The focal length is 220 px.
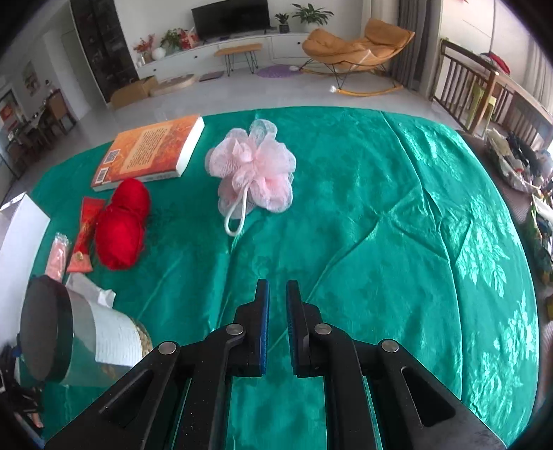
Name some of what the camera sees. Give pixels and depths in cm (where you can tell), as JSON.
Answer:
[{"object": "green tablecloth", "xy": [383, 208], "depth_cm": 22.3}, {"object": "orange book", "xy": [150, 151], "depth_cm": 29.3}, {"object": "pink mesh bath pouf", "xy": [256, 169]}, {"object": "red yarn ball", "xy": [122, 225], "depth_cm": 18.9}]

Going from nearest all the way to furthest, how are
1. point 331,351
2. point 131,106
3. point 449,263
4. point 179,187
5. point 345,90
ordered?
1. point 331,351
2. point 449,263
3. point 179,187
4. point 345,90
5. point 131,106

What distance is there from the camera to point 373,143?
0.29 m

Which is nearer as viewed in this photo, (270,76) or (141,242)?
(141,242)

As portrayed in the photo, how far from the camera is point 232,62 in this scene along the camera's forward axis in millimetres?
1913

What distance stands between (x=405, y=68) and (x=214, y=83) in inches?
75.49

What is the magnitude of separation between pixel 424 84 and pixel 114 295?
2429mm

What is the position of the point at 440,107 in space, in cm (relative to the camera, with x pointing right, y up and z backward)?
(150.8, 109.1, -137.0)

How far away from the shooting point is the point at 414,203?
8.77 inches

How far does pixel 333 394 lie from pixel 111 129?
2692 mm

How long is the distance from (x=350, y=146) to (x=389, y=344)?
28.0 centimetres

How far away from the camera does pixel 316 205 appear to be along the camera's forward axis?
233 millimetres

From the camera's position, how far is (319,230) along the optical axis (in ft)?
0.71

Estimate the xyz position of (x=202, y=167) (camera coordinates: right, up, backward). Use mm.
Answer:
(-102, 80, -285)

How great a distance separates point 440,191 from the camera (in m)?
0.23

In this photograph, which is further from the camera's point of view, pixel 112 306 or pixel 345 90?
pixel 345 90

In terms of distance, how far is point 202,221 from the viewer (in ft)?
0.77

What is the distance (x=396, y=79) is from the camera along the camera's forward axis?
160.1cm
